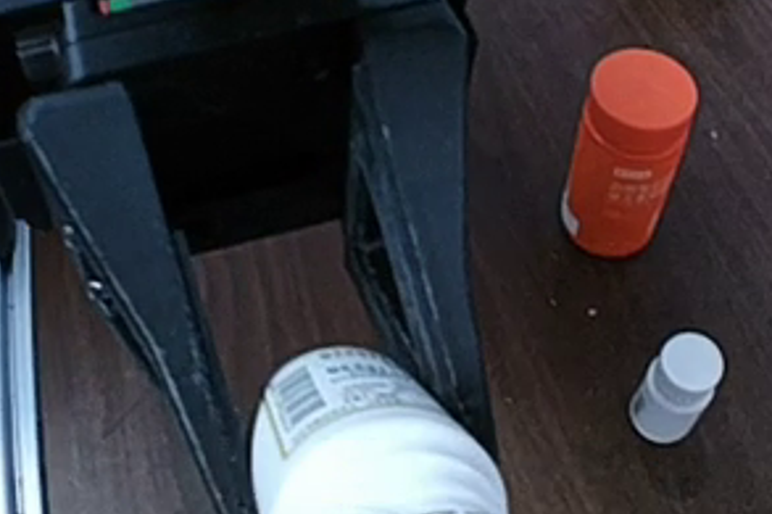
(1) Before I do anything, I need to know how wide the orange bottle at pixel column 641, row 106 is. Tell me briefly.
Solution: The orange bottle at pixel column 641, row 106 has a width of 50 mm.
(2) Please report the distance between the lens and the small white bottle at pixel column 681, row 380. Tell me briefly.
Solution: The small white bottle at pixel column 681, row 380 is at a depth of 355 mm.
